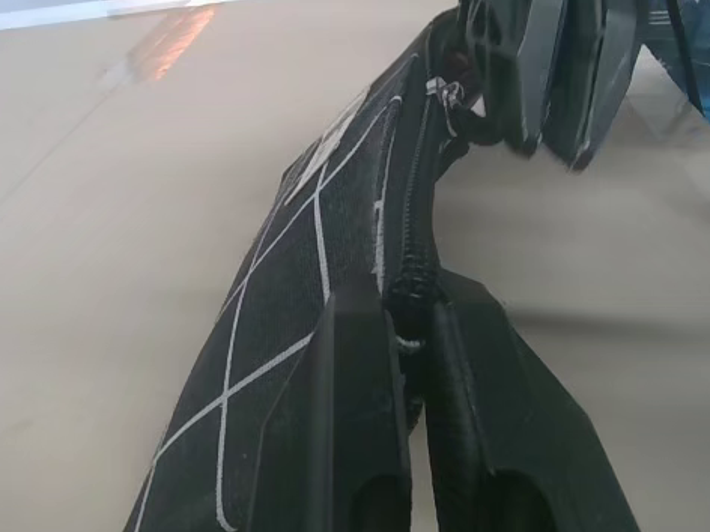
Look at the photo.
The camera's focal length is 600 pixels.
the camera and point x=360, y=355 less than 0.03 m apart? Answer yes or no.
no
the camera and point x=667, y=325 less than 0.11 m apart? Answer yes or no.
no
the camera and point x=649, y=125 less than 0.16 m apart? Answer yes or no.
no
the camera and point x=659, y=110 less than 0.6 m apart? Answer yes or no.
yes
the camera and point x=640, y=191 less than 0.1 m apart? Answer yes or no.
no
the camera and point x=59, y=364 less than 0.1 m apart? Answer yes or no.
no
